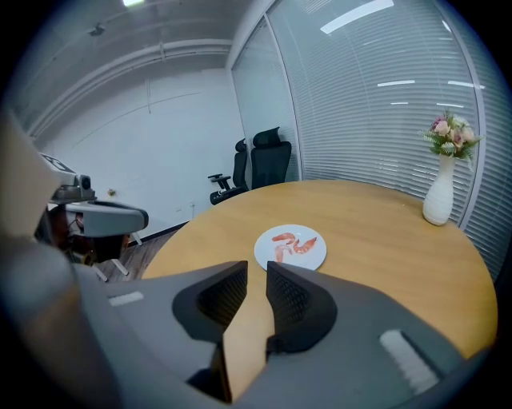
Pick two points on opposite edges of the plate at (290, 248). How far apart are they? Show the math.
Real size ~ 15.1 cm
Edges: (254, 246), (326, 247)
Size in the image = sqrt((326 - 254)**2 + (247 - 246)**2) = 72 px
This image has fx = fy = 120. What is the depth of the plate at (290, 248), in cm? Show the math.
Depth = focal length * real size / size in the image = 120 * 15.1 / 72 = 25.2 cm
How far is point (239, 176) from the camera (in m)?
1.697
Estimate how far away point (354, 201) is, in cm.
37.3
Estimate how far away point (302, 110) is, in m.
0.720
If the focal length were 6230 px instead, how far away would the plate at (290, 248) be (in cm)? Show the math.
Depth = focal length * real size / size in the image = 6230 * 15.1 / 72 = 1306.6 cm
